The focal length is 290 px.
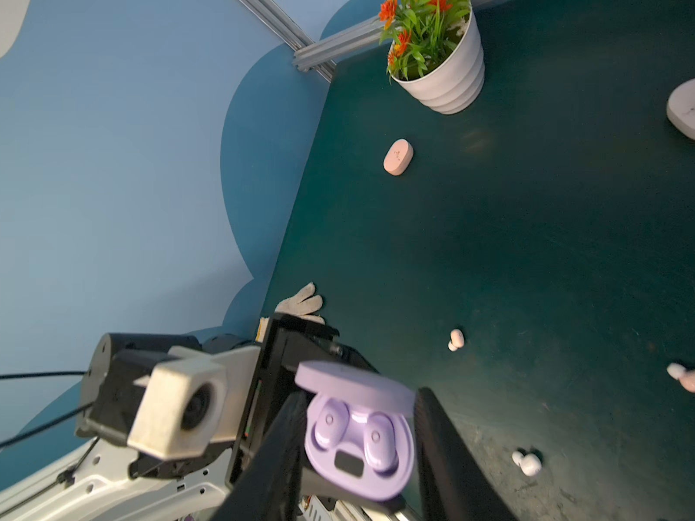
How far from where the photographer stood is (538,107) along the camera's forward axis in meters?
0.385

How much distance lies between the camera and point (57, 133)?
468 mm

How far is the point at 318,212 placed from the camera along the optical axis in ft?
2.183

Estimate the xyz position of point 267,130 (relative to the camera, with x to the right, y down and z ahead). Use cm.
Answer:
(-19.5, -30.1, 69.9)

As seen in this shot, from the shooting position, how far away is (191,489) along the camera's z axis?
0.388 meters

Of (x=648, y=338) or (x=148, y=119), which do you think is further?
(x=148, y=119)

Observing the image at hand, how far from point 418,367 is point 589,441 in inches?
7.71

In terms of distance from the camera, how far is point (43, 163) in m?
0.467

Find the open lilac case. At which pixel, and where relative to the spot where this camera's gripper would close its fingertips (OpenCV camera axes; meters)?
[355,444], offset (0.004, 0.040, 0.051)

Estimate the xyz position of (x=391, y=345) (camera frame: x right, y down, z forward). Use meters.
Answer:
(0.071, 0.125, 0.477)

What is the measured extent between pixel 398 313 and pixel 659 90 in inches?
15.94

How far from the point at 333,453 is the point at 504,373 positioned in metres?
0.295

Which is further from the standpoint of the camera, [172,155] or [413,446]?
[172,155]

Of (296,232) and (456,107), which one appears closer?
(456,107)

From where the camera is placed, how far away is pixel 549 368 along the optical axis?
0.334 m

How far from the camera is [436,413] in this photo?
83mm

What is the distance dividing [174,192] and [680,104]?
76.4cm

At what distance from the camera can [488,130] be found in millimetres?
427
